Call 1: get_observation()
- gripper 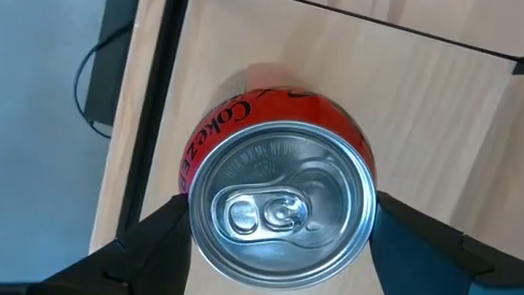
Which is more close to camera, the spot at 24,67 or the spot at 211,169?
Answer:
spot at 211,169
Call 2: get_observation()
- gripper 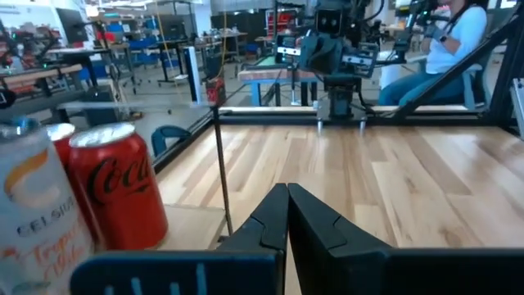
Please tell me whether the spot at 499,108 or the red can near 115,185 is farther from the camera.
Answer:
spot at 499,108
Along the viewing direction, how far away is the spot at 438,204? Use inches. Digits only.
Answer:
14.9
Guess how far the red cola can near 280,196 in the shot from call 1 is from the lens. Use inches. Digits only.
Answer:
3.8
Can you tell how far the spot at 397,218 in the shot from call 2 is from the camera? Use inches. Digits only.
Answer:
14.1
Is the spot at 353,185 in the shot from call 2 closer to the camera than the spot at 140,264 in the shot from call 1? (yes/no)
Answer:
No.
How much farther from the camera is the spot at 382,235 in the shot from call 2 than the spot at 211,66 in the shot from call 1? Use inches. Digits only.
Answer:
4.8
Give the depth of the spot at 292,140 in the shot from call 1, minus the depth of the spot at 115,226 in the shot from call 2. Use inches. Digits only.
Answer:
-5.9
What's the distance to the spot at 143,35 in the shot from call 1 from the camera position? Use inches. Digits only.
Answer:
9.0
